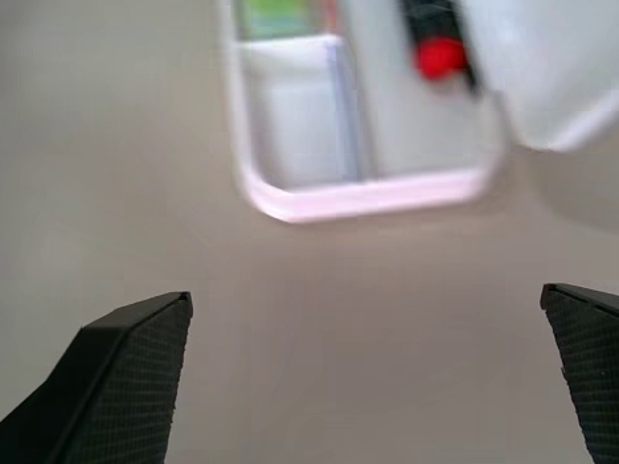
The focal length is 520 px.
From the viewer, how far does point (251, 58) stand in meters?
0.186

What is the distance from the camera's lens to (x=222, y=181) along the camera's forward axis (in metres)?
0.171

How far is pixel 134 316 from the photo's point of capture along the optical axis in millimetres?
80

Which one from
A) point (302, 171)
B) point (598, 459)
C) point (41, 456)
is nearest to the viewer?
point (41, 456)

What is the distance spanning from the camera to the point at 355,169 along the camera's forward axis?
17.0 centimetres

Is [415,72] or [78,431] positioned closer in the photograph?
[78,431]

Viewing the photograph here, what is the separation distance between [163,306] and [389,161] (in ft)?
0.340

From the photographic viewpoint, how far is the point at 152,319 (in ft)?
0.267

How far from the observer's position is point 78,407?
0.199 ft

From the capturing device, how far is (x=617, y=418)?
0.074 m

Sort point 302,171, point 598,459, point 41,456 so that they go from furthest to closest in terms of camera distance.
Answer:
point 302,171 → point 598,459 → point 41,456

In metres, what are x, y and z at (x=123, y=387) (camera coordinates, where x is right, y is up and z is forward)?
(-0.025, -0.021, 0.070)

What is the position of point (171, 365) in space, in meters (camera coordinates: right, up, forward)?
(-0.024, -0.023, 0.090)

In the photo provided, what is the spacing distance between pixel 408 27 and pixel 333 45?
2.8 cm

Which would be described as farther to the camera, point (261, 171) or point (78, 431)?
point (261, 171)

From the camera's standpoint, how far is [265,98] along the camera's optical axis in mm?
182

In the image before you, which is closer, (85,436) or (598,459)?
(85,436)

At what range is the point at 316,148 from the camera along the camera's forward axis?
174 millimetres

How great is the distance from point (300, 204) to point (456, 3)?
3.68 inches

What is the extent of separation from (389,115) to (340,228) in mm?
45

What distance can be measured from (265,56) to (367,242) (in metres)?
0.077

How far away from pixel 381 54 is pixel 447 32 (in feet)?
0.078

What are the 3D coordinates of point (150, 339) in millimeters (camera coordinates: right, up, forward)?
(-24, -16, 80)
